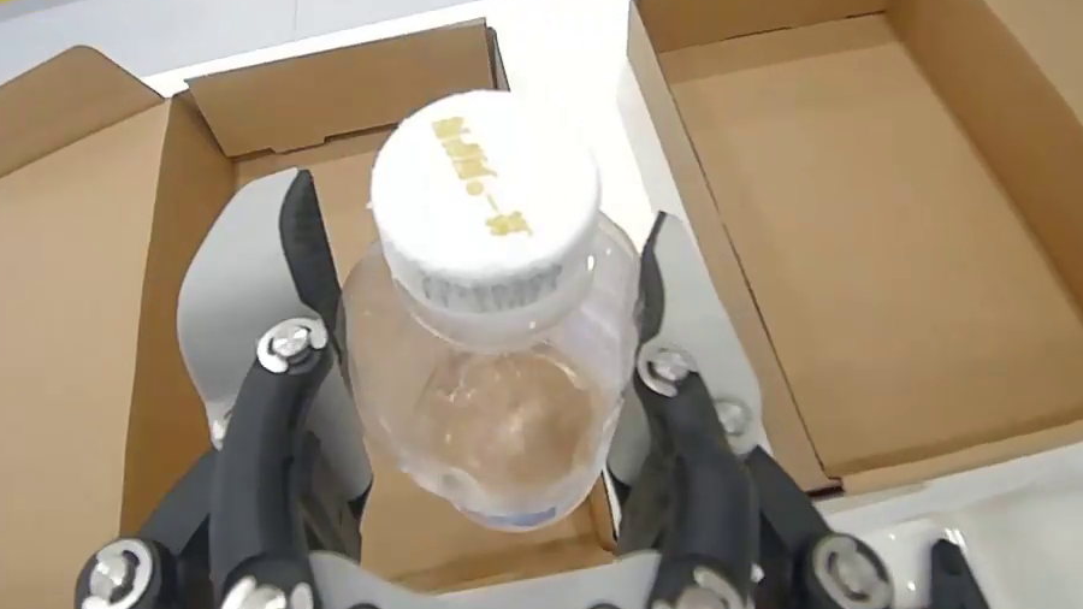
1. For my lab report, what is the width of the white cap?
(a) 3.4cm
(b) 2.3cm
a
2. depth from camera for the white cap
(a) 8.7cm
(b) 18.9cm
a
